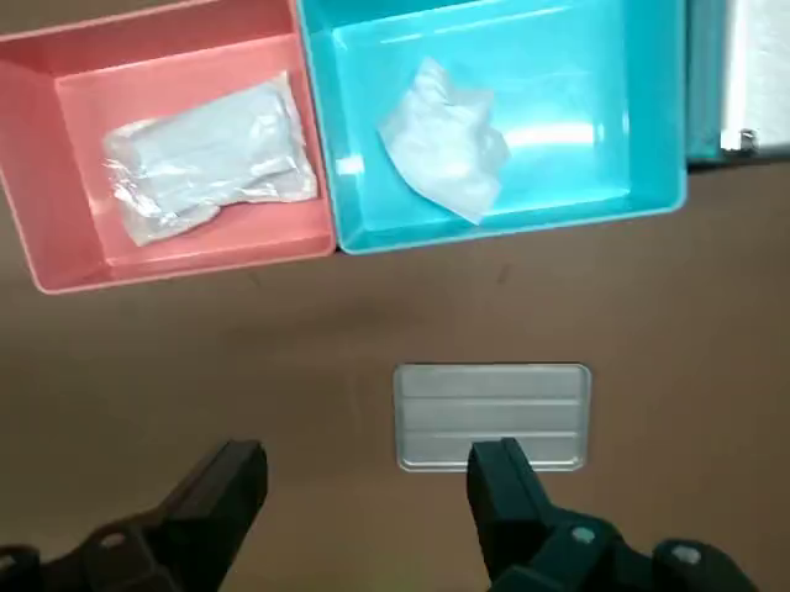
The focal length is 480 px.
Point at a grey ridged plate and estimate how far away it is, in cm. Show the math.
Position in the image: (491, 415)
Endpoints: (394, 418), (589, 418)
Size in the image = 589 - 394 = 195 px
Actual size ≈ 24.1 cm
Distance from the camera = focal length × actual size / size in the image = 480 × 24.1 / 195 = 59.3 cm
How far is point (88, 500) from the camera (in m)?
0.67
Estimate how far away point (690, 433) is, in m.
0.58
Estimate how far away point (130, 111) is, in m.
0.53
